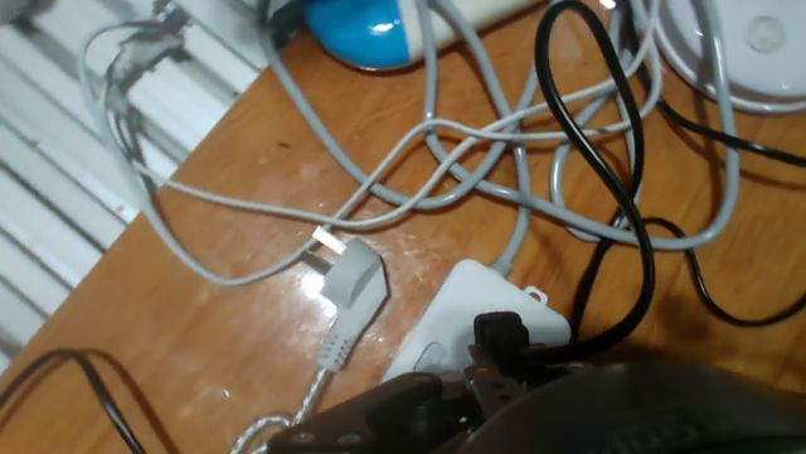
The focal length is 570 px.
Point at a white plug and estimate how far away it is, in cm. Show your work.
Position in the image: (357, 290)
Opposite edges: (329, 299), (385, 298)
Size in pixels = √((385 - 329)² + (299 - 298)²) = 56 px
Physical size ≈ 3.0 cm
Distance from the camera = focal length · physical size / size in pixels = 570 · 3.0 / 56 = 30.5 cm
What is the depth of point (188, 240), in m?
0.325
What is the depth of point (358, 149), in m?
0.336
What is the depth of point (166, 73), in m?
0.343
